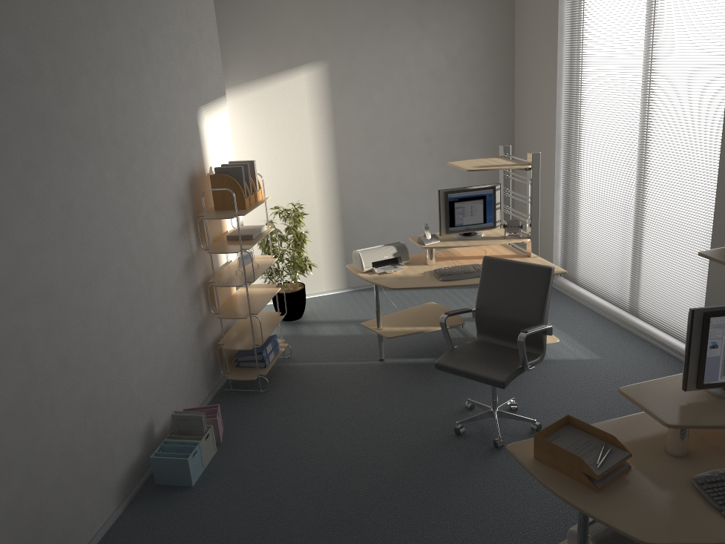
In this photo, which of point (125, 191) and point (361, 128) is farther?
point (361, 128)

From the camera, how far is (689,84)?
15.1ft

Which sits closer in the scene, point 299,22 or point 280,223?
point 299,22

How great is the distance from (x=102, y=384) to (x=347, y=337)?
2555 millimetres

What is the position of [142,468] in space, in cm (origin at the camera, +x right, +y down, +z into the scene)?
(-135, 121, 405)

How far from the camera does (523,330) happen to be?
12.6ft

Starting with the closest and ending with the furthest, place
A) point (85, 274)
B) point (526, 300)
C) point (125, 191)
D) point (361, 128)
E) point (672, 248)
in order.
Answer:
point (85, 274)
point (125, 191)
point (526, 300)
point (672, 248)
point (361, 128)

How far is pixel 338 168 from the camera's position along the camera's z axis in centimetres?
655

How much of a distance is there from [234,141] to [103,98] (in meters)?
2.57

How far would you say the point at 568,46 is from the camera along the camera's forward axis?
19.6 feet

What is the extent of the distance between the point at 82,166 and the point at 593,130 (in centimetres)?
424

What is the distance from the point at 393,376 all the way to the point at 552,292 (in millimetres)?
2255

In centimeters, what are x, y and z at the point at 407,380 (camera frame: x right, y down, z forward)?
(34, 82, 501)

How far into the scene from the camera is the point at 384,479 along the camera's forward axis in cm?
388

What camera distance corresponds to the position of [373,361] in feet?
17.6

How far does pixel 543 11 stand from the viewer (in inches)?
240

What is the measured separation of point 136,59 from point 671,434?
139 inches

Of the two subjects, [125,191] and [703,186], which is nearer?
[125,191]

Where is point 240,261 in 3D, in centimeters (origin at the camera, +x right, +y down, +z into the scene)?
(-92, -8, 492)

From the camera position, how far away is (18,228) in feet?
9.85

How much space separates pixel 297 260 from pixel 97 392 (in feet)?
9.32

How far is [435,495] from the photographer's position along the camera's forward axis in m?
3.72

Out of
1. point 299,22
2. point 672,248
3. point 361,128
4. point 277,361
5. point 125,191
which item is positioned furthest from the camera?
point 361,128
